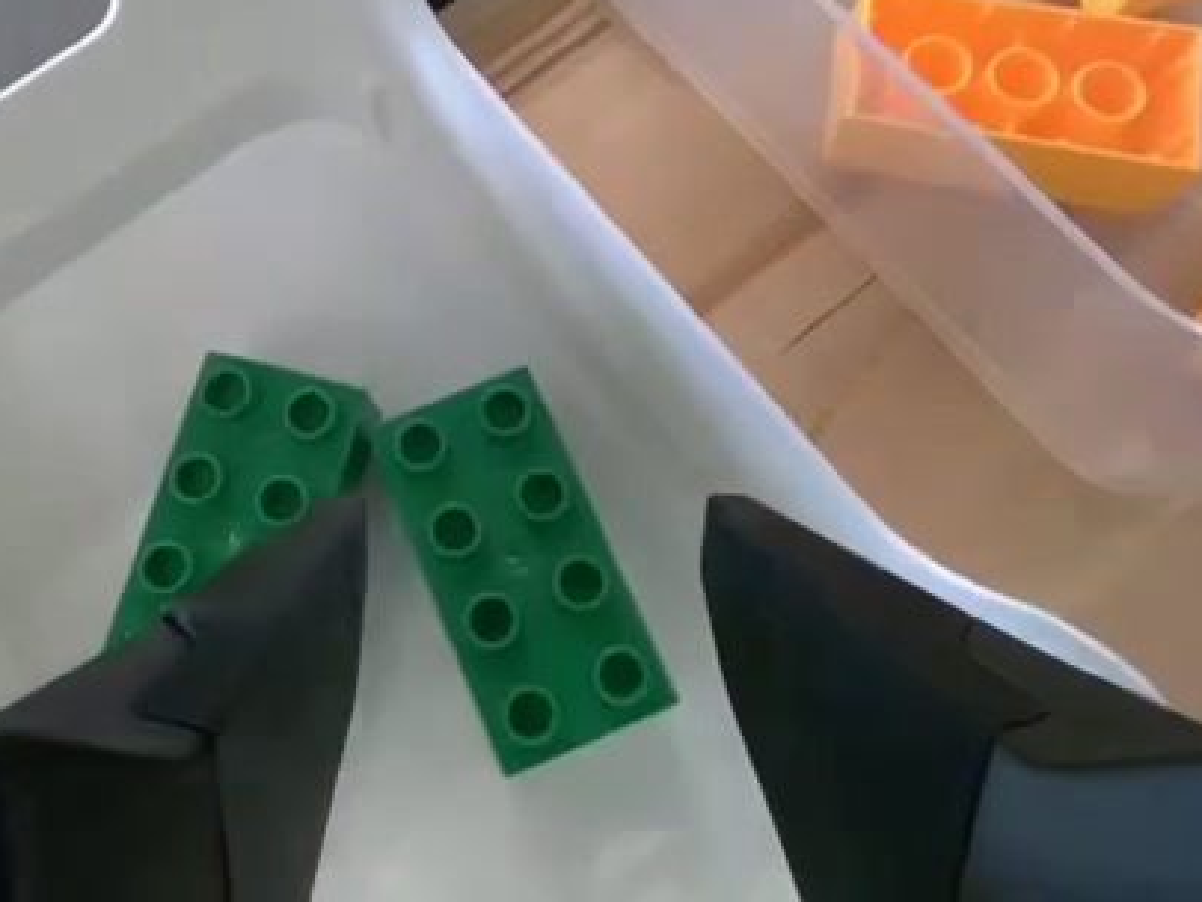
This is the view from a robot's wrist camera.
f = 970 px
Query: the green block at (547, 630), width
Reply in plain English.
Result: Measured across, the green block at (547, 630) comes to 3.1 cm.
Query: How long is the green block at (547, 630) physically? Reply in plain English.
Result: In real life, the green block at (547, 630) is about 6.3 cm long.
